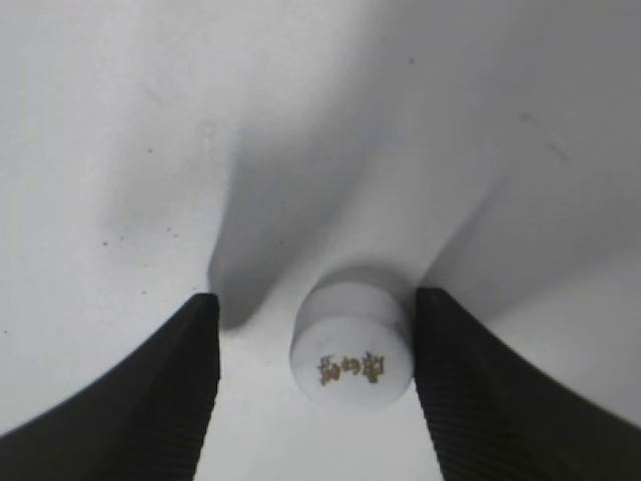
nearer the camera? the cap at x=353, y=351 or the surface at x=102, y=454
the surface at x=102, y=454
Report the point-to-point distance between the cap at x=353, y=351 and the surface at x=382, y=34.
6.6 centimeters
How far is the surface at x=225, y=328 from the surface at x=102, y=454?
6.6 centimeters
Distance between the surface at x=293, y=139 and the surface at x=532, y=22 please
5.0 centimeters
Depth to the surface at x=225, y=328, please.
12.7 centimeters
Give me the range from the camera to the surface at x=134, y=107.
10.5 centimeters
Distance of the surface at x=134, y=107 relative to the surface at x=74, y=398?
5.9 centimeters
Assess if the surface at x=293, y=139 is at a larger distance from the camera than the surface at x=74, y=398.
yes
